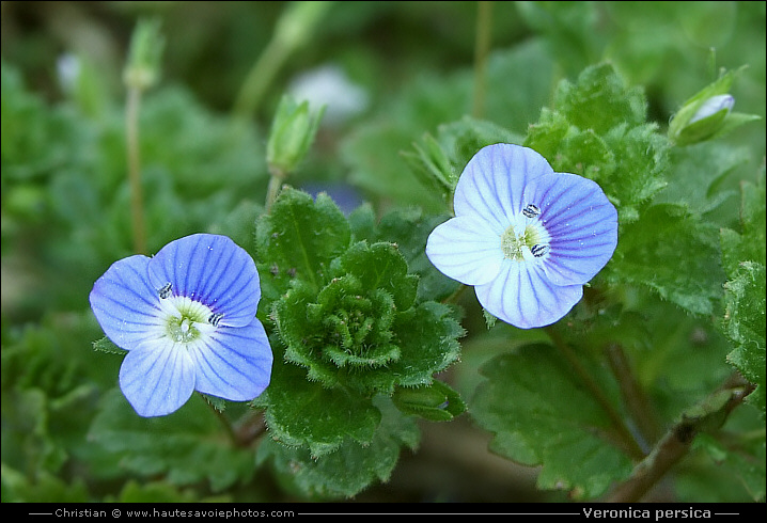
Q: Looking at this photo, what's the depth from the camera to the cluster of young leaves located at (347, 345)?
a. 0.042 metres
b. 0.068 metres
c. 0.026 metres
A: b
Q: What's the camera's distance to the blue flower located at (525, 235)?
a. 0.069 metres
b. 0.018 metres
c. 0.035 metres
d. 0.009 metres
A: a
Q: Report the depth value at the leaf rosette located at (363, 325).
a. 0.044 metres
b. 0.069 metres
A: b
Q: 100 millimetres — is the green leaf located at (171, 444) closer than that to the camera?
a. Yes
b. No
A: a
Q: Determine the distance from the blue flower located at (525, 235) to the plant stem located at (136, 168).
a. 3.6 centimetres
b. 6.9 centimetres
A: a
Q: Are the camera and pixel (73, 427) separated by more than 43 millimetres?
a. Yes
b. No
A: a
